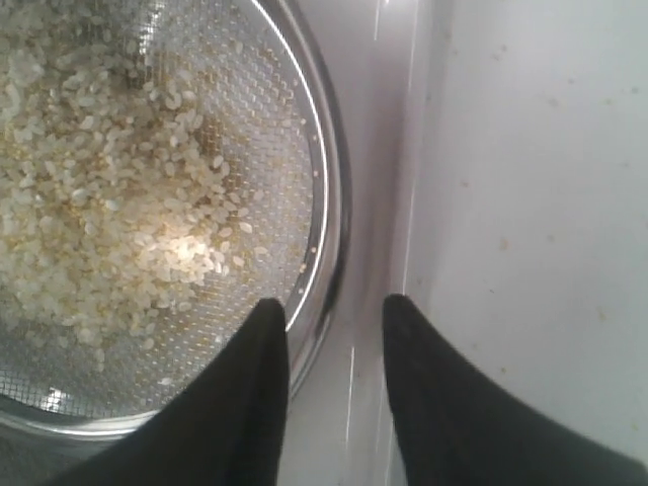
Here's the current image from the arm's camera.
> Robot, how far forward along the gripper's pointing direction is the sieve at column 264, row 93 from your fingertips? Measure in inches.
About 3.0 in
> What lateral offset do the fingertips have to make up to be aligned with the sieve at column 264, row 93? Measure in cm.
Left 1.9 cm
